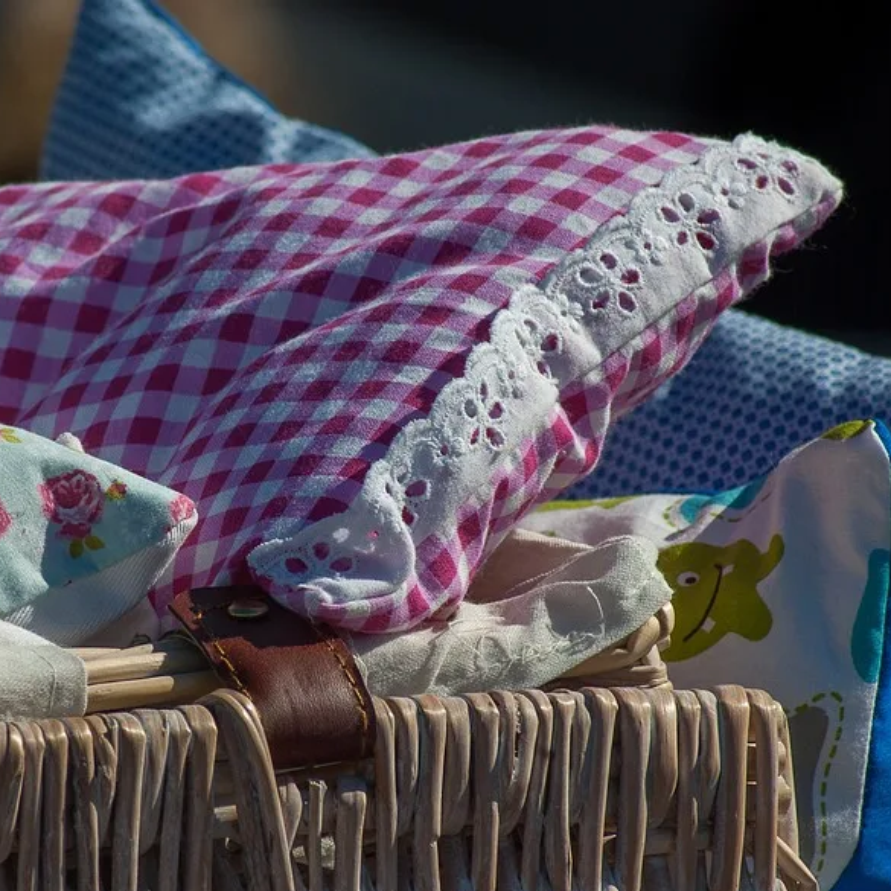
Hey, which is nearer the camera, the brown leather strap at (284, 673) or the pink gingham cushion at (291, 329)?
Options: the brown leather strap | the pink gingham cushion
the brown leather strap
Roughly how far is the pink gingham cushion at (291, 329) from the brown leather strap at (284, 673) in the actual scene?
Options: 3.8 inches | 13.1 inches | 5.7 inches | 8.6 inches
5.7 inches
